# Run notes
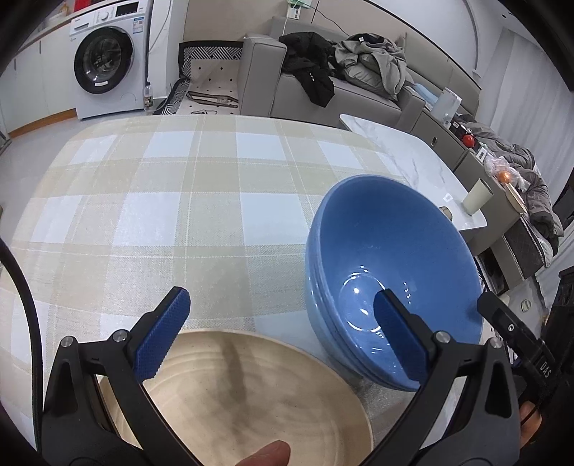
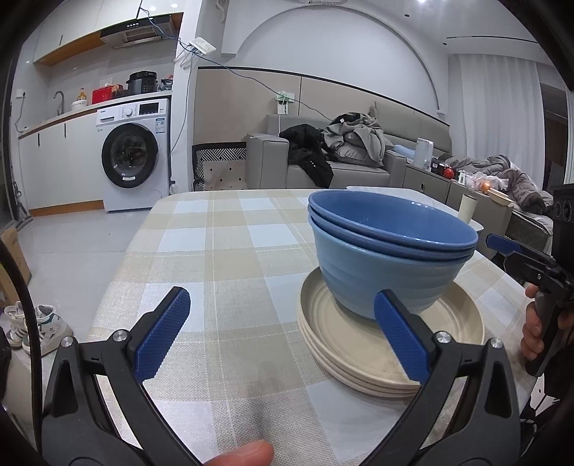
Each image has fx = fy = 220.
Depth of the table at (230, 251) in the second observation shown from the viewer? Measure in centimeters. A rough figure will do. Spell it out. thirty-eight centimetres
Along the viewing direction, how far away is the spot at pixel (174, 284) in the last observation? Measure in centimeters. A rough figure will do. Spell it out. twenty-eight centimetres
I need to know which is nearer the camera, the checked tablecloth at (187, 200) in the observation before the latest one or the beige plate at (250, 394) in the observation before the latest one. the beige plate
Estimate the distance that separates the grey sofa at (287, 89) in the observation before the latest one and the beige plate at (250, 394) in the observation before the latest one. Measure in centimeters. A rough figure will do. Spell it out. one hundred seventy-six centimetres
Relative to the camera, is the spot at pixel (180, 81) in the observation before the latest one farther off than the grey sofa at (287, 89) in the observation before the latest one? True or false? true
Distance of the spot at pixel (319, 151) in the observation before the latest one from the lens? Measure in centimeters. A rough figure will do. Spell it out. forty-three centimetres
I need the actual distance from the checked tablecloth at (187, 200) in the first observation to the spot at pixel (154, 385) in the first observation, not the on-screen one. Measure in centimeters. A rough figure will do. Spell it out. twenty-three centimetres
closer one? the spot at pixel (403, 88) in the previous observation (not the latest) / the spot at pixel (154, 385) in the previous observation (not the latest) the spot at pixel (154, 385) in the previous observation (not the latest)
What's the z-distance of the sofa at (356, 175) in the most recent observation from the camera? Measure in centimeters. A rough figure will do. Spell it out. two hundred eleven centimetres
